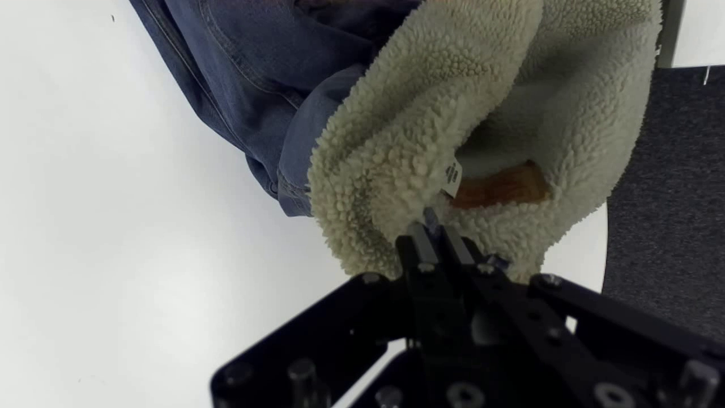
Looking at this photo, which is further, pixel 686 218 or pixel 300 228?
pixel 686 218

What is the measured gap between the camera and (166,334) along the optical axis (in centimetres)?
66.8

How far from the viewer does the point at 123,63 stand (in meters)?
0.510

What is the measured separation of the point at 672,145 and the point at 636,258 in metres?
0.363

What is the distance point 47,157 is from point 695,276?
5.574 feet

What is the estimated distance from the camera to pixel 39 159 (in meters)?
0.577

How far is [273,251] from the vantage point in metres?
0.582

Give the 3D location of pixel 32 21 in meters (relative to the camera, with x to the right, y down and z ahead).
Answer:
(-0.423, -0.237, 0.507)

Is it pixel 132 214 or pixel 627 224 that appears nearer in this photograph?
pixel 132 214

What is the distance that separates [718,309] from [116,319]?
5.580 ft

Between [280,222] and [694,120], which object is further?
[694,120]

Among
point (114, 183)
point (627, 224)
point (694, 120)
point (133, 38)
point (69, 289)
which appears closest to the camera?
point (133, 38)

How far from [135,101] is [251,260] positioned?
0.899 feet

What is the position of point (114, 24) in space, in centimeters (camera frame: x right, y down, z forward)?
(-30.8, -22.8, 49.4)

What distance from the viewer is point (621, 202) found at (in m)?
1.190

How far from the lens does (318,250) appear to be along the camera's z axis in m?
0.571

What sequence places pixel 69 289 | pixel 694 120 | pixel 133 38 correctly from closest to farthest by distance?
pixel 133 38 → pixel 69 289 → pixel 694 120

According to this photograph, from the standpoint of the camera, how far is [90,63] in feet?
1.693

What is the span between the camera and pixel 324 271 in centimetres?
58.2

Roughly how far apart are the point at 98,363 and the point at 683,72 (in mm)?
1548

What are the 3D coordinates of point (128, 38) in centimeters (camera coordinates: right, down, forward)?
(-29.3, -21.1, 49.8)

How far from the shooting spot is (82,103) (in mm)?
537

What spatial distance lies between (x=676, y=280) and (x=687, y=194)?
293mm
